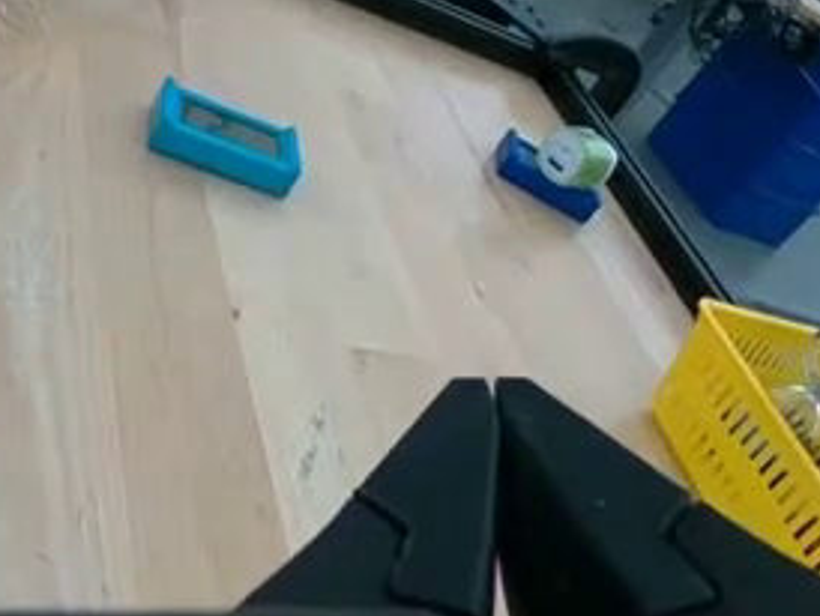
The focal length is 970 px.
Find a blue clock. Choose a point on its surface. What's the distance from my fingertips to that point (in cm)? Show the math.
Where the fingertips would meet: pixel (487, 410), depth ≈ 10.9 cm
Blue clock: pixel (205, 136), depth ≈ 39.1 cm
Forward = object depth - fingertip depth = 39.1 - 10.9 = 28.2 cm
Right of the fingertips ≈ -8.7 cm
Down from the fingertips ≈ -6.3 cm
Straight-line distance = sqrt(forward^2 + right^2 + down^2) = sqrt(28.2^2 + (-8.7)^2 + (-6.3)^2) = 30.2 cm
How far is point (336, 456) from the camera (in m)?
0.319
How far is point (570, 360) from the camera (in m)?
0.444
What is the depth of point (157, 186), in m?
0.374
